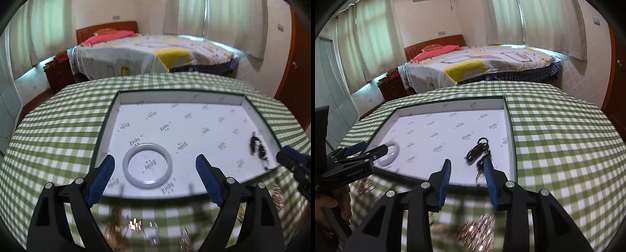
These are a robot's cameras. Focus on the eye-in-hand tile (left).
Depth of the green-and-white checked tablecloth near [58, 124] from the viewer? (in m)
~0.223 meters
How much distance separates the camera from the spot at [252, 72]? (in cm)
~108.4 centimeters
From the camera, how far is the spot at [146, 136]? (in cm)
~20.1 centimeters
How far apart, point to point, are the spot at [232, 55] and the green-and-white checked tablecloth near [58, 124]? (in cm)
~162.7 centimeters
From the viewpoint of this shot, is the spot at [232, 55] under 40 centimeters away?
no
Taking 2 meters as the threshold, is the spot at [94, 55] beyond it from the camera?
no
